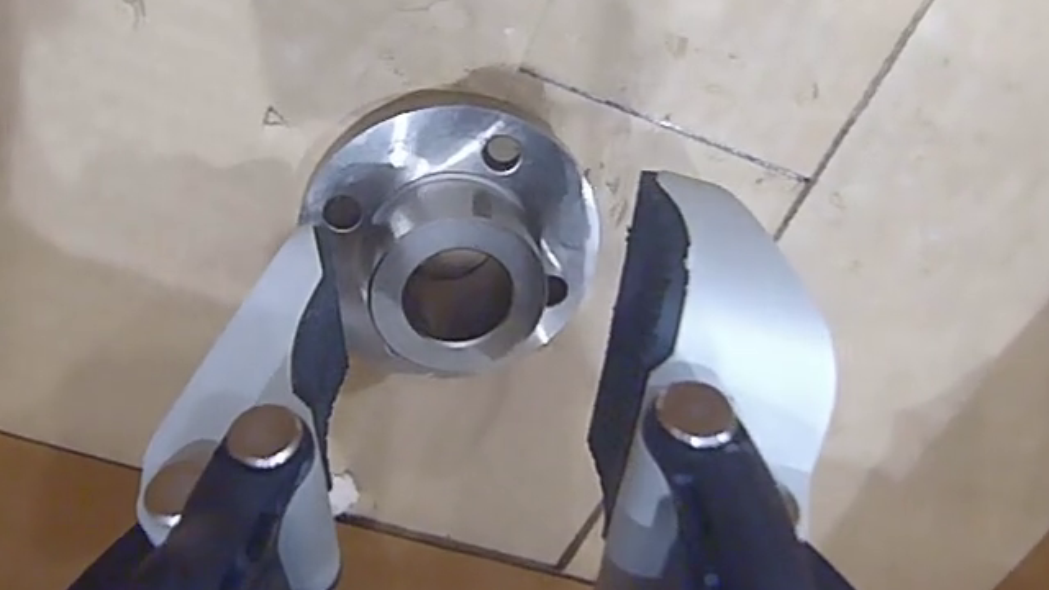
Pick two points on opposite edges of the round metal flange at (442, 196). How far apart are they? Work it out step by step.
Actual size ≈ 4.9 cm
Opposite edges: (408, 100), (502, 359)
Apparent size = √((502 − 408)² + (359 − 100)²) = 276 px
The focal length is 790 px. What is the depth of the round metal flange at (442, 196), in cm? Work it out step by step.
Depth = focal length × actual size / apparent size = 790 × 4.9 / 276 = 14.0 cm
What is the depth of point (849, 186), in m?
0.147
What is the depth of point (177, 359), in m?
0.157
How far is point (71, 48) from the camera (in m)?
0.129
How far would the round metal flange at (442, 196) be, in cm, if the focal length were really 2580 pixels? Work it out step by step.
Depth = focal length × actual size / apparent size = 2580 × 4.9 / 276 = 45.8 cm
